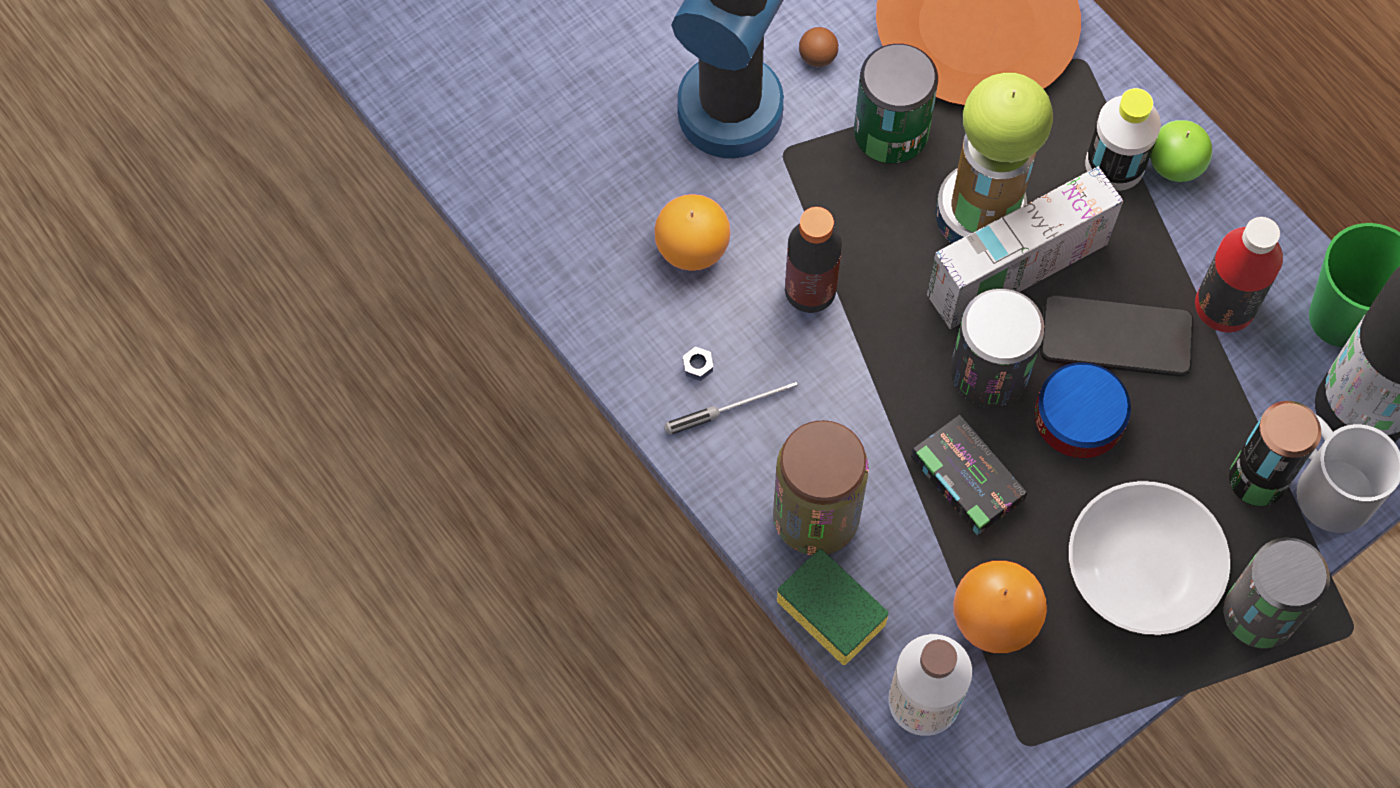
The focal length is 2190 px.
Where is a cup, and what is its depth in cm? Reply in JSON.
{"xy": [1355, 276], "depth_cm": 207.1}
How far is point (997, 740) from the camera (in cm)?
193.3
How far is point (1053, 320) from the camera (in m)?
2.078
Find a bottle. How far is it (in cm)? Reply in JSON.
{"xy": [1124, 138], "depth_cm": 205.8}
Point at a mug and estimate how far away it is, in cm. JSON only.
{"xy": [1348, 477], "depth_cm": 202.0}
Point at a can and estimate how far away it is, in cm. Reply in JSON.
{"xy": [1275, 453], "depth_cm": 189.7}
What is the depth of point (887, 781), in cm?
257.8
